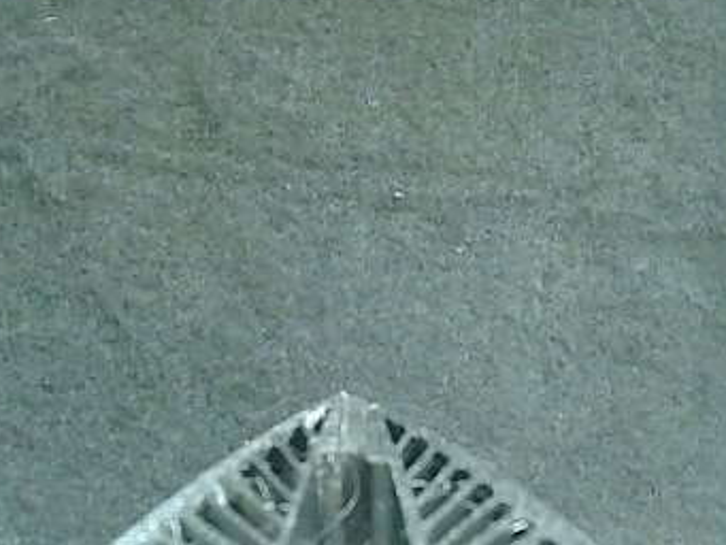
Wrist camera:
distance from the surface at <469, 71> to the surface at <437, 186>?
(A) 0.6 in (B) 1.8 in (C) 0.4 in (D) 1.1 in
D
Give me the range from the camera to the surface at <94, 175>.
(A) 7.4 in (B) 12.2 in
A
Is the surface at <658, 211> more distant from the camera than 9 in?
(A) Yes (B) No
B
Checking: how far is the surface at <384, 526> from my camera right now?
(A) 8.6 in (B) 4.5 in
B
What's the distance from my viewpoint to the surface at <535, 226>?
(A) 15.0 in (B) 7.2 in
B
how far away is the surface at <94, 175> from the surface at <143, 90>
0.8 in
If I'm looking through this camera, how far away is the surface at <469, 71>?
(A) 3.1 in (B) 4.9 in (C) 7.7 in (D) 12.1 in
C
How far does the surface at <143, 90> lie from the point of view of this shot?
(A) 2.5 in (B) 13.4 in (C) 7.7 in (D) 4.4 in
C
